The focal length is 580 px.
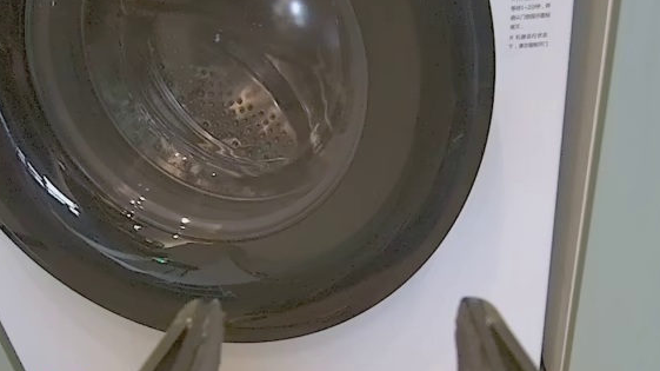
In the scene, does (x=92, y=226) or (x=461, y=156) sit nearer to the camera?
(x=461, y=156)

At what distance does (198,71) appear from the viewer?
514mm

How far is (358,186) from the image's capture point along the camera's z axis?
0.499 metres

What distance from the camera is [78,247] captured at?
1.825ft

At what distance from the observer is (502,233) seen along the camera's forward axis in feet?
1.722

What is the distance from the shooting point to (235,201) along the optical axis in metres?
0.554

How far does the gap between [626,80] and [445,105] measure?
0.156 meters

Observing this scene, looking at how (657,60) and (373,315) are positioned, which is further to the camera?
(373,315)

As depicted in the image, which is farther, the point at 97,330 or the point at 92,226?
the point at 97,330

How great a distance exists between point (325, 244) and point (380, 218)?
58mm

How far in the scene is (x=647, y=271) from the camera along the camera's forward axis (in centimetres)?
54.2

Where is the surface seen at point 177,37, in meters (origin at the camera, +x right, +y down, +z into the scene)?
(-0.131, -0.126, 0.502)

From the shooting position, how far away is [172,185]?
56.3 cm

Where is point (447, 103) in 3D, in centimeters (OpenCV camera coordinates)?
(8.8, -6.2, 44.4)

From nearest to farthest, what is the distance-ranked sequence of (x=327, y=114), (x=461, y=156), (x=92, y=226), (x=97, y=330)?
(x=461, y=156)
(x=327, y=114)
(x=92, y=226)
(x=97, y=330)

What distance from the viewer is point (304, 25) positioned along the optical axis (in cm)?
47.8

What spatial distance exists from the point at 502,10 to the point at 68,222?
0.429m

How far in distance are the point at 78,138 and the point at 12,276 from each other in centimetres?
19.1

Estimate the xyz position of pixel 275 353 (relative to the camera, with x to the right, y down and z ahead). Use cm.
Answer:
(-5.9, 18.0, 61.2)

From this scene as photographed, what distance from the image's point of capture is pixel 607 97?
18.80 inches

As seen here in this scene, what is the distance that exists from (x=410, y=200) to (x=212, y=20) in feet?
0.731

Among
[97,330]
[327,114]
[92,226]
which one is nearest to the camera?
[327,114]

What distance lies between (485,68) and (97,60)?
33.1 centimetres
